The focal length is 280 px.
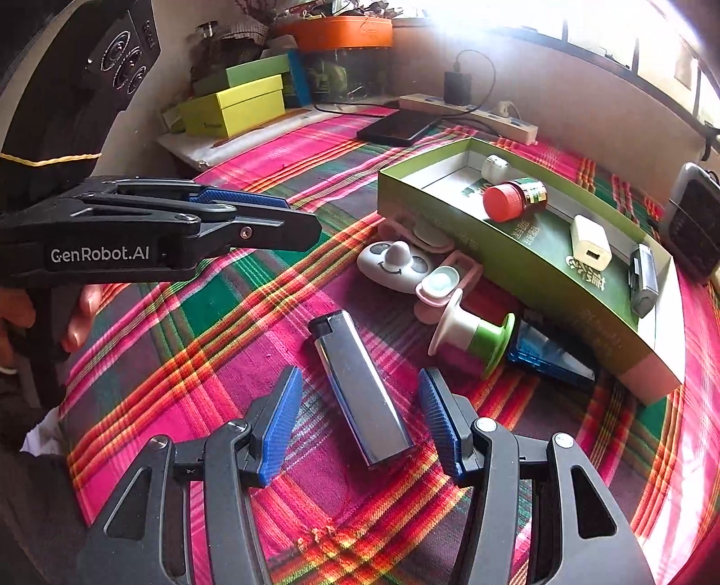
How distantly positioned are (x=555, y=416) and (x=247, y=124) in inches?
23.47

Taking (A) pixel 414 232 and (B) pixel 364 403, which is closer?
(B) pixel 364 403

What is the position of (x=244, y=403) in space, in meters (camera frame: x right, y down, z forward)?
(-0.056, 0.050, 0.122)

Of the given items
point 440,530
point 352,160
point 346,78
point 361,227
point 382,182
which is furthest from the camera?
point 346,78

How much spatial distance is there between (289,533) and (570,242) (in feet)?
0.88

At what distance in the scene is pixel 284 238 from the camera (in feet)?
0.39

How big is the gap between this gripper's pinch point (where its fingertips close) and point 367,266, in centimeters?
5.8

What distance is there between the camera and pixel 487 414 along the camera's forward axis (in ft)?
0.36

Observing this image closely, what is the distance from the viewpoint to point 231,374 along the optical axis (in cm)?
13.2

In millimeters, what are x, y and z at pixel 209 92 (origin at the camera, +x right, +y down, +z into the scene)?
(-309, -436, 387)

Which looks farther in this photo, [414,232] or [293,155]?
[293,155]

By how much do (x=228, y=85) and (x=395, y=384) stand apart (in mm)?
550

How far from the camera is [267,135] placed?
14.93 inches

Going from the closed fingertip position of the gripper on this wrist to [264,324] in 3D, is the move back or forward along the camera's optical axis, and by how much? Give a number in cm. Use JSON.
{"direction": "forward", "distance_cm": 2.0}

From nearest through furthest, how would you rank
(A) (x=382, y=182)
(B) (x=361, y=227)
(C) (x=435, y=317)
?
(C) (x=435, y=317) < (A) (x=382, y=182) < (B) (x=361, y=227)

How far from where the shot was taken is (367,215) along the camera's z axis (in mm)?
205

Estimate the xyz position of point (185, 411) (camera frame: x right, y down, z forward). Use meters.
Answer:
(-0.092, 0.058, 0.118)

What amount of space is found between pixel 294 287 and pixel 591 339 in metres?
0.18

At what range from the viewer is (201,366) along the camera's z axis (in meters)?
0.14

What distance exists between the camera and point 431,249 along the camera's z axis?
0.15 metres

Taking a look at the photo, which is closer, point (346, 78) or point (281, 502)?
point (281, 502)

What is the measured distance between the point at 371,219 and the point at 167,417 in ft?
0.62

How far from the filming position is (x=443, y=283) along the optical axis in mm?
131

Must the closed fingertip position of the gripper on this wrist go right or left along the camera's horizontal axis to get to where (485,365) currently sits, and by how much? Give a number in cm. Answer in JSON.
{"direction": "right", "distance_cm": 5.4}

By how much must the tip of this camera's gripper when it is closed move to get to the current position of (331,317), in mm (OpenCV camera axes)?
(-14, -29, 4)

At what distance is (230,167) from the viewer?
1.001 ft

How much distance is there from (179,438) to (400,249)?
154mm
